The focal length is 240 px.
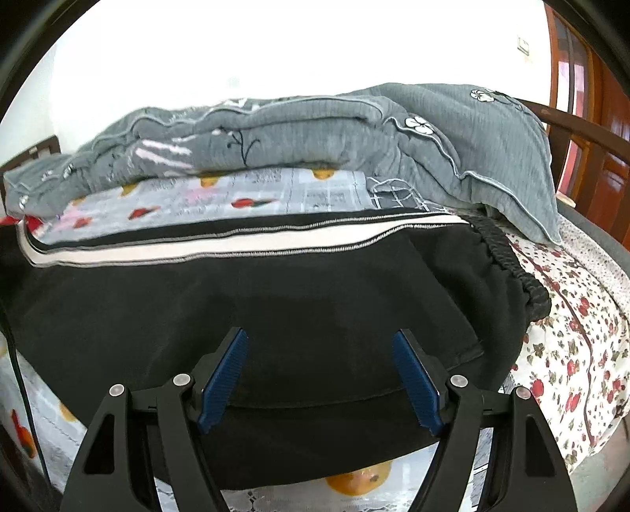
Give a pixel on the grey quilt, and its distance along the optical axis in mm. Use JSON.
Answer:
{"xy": [315, 130], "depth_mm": 411}

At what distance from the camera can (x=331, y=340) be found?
16.5 centimetres

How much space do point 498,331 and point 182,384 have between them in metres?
0.191

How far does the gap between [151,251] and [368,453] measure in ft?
1.035

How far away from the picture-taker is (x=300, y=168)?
472mm

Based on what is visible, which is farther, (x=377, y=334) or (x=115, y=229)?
(x=115, y=229)

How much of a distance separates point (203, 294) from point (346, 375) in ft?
0.479

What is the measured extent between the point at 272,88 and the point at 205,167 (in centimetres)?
38.6

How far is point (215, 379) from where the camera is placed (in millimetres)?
74

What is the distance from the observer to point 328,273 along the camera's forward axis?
0.217 m

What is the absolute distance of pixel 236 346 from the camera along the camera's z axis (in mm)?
99

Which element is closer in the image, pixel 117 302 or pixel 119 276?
pixel 117 302

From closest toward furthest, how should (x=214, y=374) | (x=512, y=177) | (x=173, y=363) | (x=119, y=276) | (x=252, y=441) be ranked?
(x=214, y=374)
(x=252, y=441)
(x=173, y=363)
(x=119, y=276)
(x=512, y=177)

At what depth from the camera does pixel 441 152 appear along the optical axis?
15.52 inches

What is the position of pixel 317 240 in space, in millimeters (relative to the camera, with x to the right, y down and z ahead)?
(-2, -30, 259)

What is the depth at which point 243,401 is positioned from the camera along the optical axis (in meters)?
0.129

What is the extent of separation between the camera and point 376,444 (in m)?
0.106

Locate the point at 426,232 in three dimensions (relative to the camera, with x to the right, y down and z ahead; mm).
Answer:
(110, -37, 232)

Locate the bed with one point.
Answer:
(571, 347)
